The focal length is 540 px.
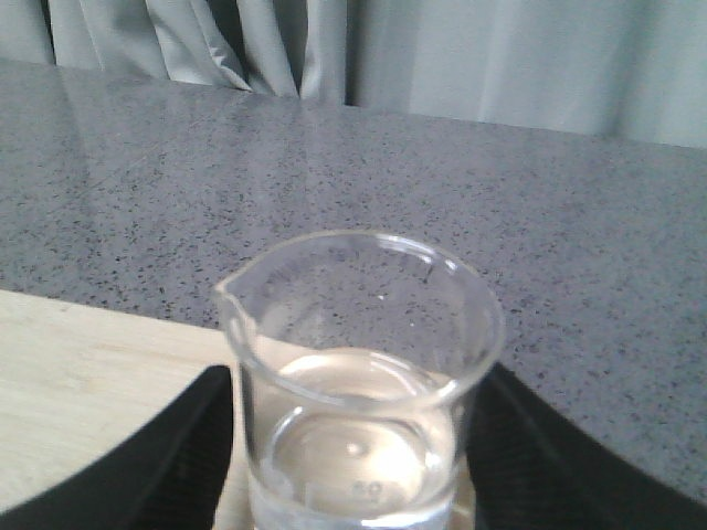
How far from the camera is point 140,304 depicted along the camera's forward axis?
0.706 ft

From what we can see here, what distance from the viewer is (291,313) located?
115 millimetres

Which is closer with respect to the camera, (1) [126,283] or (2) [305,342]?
(2) [305,342]

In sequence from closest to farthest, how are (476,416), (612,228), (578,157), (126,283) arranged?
(476,416) → (126,283) → (612,228) → (578,157)

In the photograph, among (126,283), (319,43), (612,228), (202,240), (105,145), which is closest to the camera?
(126,283)

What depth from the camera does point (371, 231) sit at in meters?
0.28

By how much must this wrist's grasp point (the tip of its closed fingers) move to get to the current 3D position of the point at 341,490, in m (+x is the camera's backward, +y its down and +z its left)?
(0.005, 0.017, 0.004)

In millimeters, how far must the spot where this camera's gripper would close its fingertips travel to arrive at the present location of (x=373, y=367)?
37

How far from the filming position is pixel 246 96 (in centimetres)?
46.3

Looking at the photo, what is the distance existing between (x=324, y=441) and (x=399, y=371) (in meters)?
0.04

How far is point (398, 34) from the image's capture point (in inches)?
17.67

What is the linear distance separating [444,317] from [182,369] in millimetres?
106

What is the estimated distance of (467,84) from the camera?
441mm

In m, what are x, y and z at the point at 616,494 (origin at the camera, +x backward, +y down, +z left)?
(-0.068, 0.030, -0.033)

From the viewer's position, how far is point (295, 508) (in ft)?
0.35

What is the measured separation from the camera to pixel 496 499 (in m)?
0.10

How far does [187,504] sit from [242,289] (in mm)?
40

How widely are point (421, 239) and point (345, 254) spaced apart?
161 mm

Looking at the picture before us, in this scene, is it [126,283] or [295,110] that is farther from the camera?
[295,110]

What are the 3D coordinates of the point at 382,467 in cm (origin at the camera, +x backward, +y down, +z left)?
(-11.9, 4.7, -0.6)

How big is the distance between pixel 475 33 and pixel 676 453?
1.130 ft

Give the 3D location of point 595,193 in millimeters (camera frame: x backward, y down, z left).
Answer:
(-329, -36, -144)

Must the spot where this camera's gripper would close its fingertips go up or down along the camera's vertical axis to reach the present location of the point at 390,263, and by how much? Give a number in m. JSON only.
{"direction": "up", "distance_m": 0.027}

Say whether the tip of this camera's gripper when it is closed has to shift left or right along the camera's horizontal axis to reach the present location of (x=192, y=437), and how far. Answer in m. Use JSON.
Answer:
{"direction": "left", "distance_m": 0.026}

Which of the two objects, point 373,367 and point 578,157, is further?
point 578,157

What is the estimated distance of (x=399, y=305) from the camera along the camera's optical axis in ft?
0.74

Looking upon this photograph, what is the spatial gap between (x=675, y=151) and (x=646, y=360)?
25.9 cm
